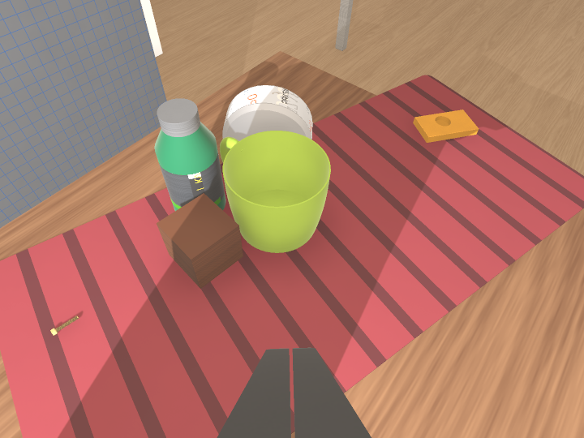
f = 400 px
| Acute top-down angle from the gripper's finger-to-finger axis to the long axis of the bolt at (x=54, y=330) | 39 degrees |
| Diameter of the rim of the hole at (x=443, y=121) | 1.8 cm |
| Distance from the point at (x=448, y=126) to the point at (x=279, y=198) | 21.8 cm |
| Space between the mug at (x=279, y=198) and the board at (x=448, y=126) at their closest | 15.9 cm |
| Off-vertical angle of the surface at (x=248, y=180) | 7 degrees |
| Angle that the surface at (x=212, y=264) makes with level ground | 90 degrees |
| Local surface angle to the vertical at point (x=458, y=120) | 90 degrees |
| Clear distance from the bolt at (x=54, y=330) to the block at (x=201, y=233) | 8.4 cm |
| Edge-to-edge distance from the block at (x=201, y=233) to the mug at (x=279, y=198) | 0.7 cm |
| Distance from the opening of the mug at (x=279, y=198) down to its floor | 6.9 cm |
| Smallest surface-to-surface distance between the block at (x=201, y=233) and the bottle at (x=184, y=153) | 0.6 cm |
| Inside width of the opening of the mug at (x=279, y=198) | 8.4 cm |
